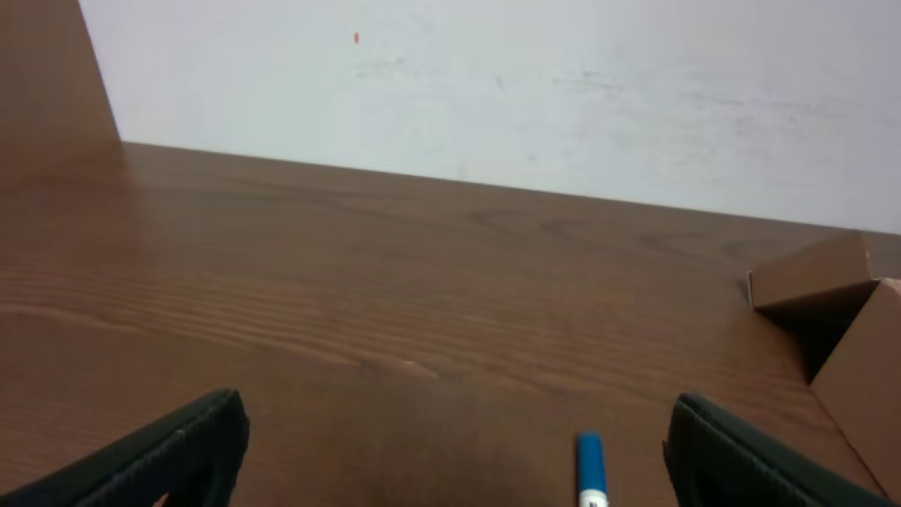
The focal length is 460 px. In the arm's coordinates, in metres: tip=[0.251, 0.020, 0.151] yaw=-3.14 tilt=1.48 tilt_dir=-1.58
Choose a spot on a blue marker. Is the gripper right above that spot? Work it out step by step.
Blue marker: pixel (591, 469)
Where the gripper would land: below the image
Gap right in the image: about 0.093 m
Gap up in the image: about 0.094 m
Image right, in the arm's axes = (cos(yaw), sin(yaw)) = (cos(-3.14), sin(-3.14)) = (-1.000, -0.002)
Image up, in the arm's axes = (-sin(yaw), cos(yaw)) = (0.002, -1.000)
Move = gap right * image right + gap up * image up = 0.093 * (-1.000, -0.002) + 0.094 * (0.002, -1.000) = (-0.093, -0.094) m
New position = tip + move = (0.251, 0.020) + (-0.093, -0.094) = (0.158, -0.074) m
Length of the move = sqrt((-0.093)^2 + (-0.094)^2) = 0.132 m
Lined up (within 0.02 m)? 0.132 >= 0.02, so no
